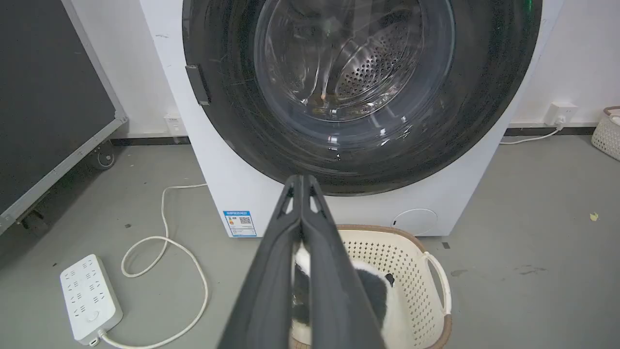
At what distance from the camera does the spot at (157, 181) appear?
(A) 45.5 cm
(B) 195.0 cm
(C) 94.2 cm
C
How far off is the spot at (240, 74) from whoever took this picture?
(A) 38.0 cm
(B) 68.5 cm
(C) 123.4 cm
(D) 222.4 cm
A
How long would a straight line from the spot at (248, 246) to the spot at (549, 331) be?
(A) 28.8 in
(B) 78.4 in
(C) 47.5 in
A
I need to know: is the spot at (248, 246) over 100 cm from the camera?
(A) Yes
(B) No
B
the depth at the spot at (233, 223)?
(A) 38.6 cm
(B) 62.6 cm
B
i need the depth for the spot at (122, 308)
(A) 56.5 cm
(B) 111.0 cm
A
